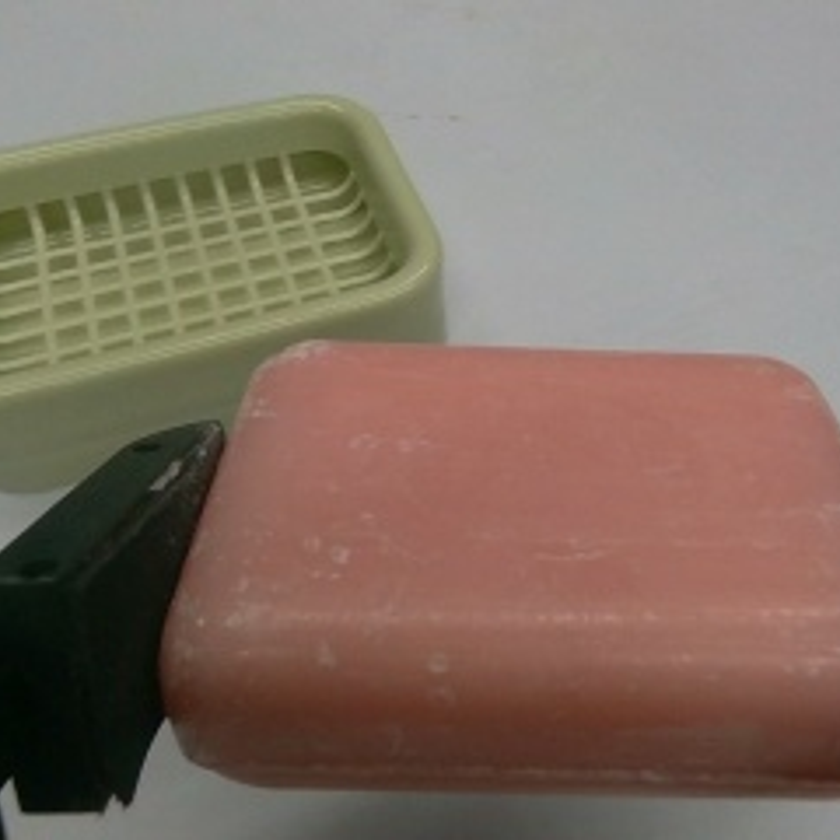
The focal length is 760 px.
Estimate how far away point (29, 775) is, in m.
0.066
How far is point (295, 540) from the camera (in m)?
0.074
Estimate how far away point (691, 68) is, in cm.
29.0
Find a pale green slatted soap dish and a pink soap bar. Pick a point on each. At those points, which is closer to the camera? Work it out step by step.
Pale green slatted soap dish: at (127, 257), depth ≈ 19.7 cm
Pink soap bar: at (554, 582), depth ≈ 7.1 cm
Compare the depths: 7.1 < 19.7
Answer: pink soap bar
